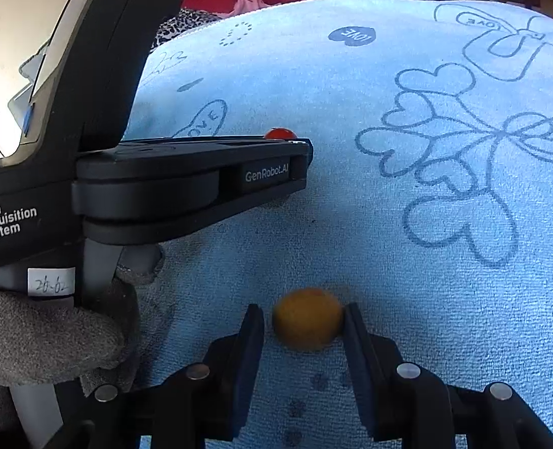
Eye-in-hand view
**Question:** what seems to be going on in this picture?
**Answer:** someone seems to be using a hand-held gripper to pick up or put down a small round object.

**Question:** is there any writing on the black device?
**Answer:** yes, there is

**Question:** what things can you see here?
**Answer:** a round yellow-orange object, black grippers, a gray-gloved hand, a bit of something red, and a blue cloth with heart patterns.

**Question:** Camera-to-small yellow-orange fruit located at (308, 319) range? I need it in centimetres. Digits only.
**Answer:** 11.1

